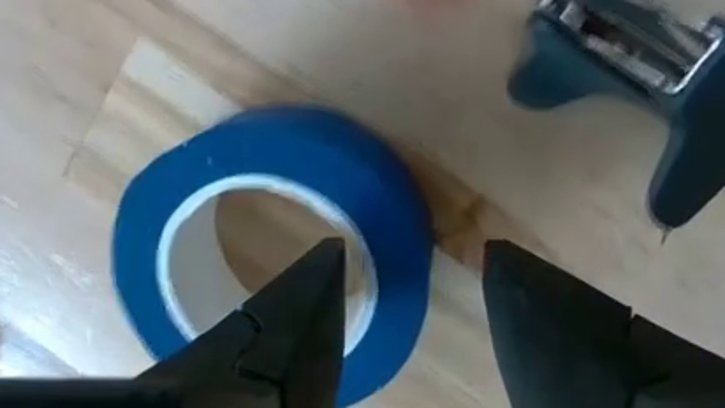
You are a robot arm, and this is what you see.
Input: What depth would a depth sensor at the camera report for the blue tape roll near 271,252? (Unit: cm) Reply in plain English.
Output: The depth is 12.5 centimeters.
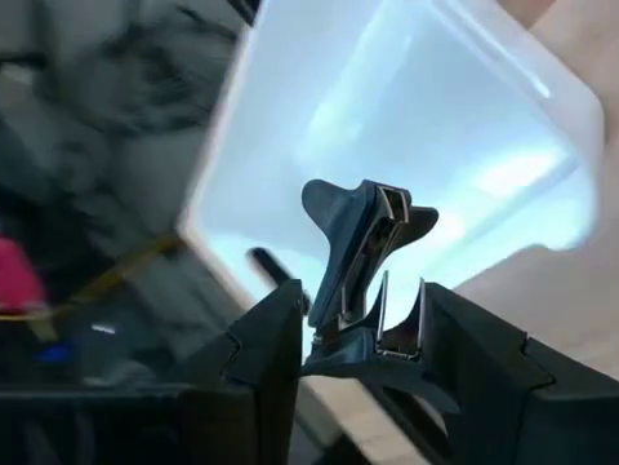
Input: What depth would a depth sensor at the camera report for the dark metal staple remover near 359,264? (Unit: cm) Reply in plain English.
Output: The depth is 11.0 centimeters.
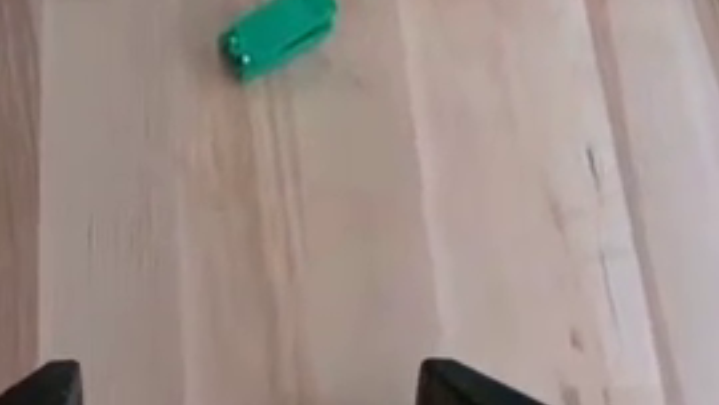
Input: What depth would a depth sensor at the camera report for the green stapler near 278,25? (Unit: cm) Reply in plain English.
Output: The depth is 29.3 centimeters.
